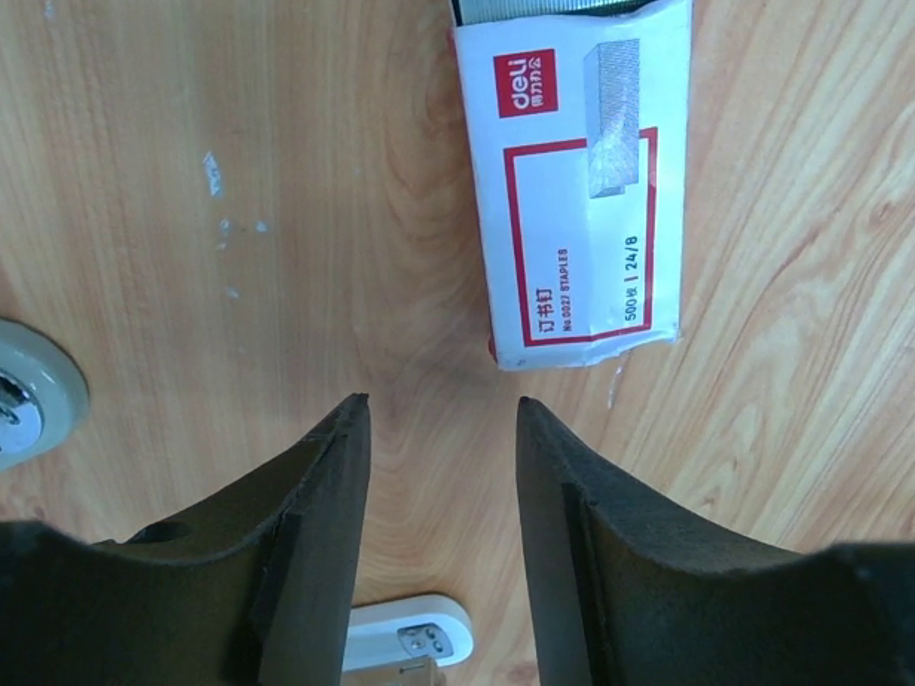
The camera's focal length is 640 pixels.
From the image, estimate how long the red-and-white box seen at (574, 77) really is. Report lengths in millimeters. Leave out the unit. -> 66
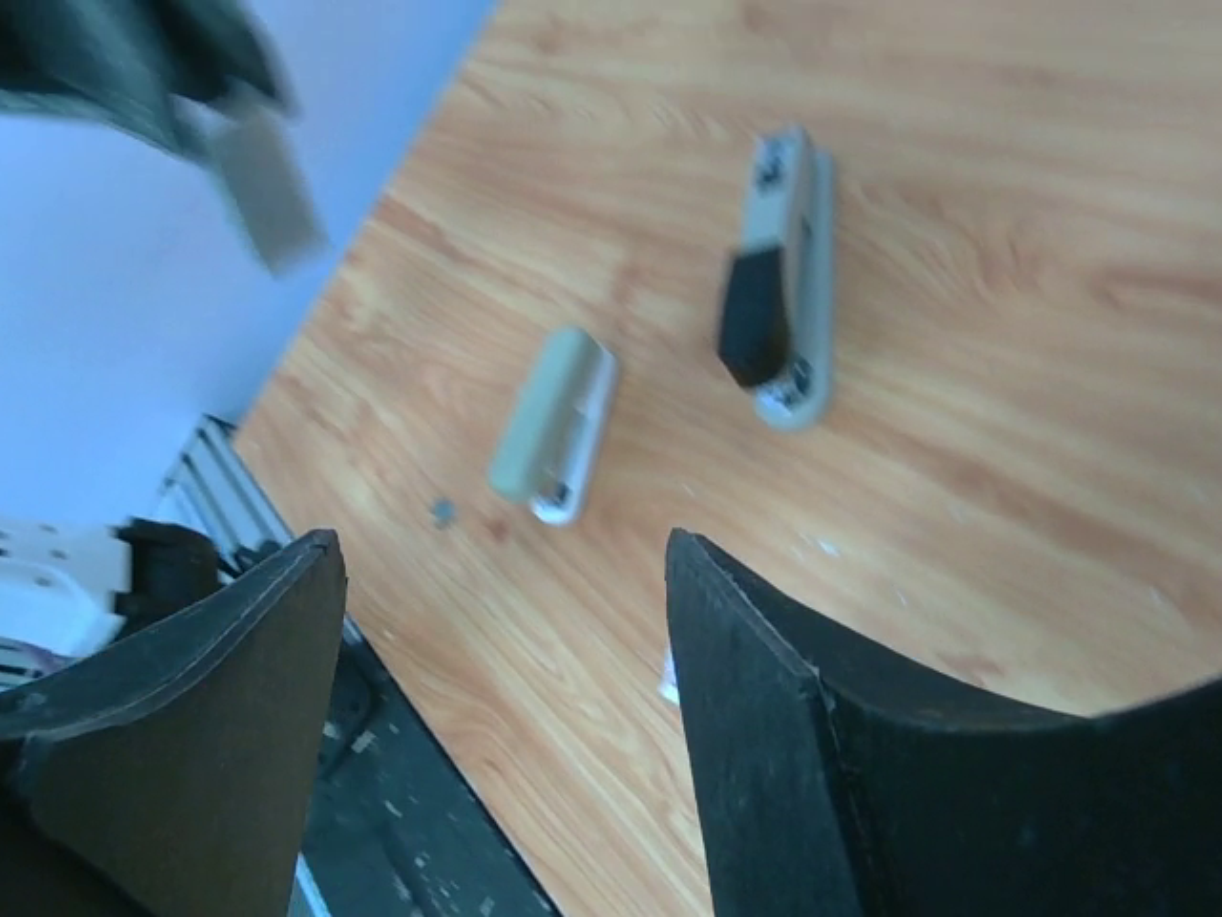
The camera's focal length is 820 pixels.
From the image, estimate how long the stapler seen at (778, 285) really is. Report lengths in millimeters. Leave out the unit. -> 148
